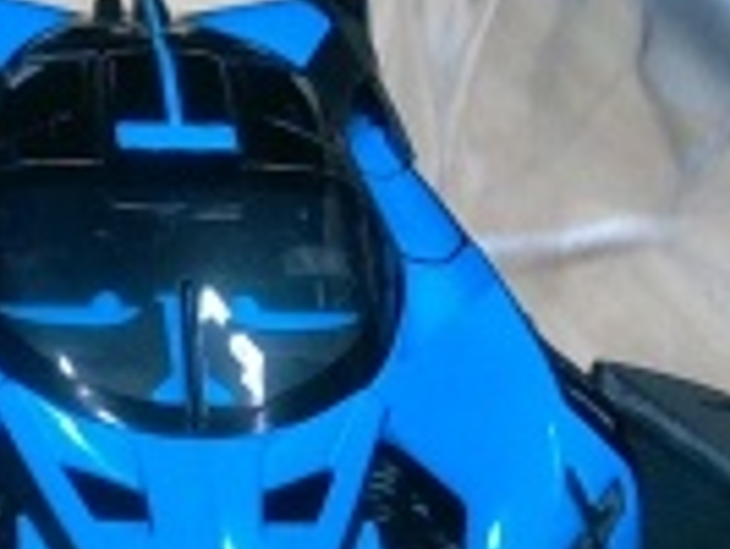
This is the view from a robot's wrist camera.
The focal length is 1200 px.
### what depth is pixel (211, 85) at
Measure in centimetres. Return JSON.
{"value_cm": 10.1}

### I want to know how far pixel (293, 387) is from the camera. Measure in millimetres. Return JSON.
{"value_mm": 84}

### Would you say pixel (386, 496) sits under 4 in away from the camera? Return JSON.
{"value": true}

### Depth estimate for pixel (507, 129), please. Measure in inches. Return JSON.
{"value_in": 18.6}

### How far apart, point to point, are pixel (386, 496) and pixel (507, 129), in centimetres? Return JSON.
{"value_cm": 40.0}

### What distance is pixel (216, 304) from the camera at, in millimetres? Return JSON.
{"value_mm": 87}

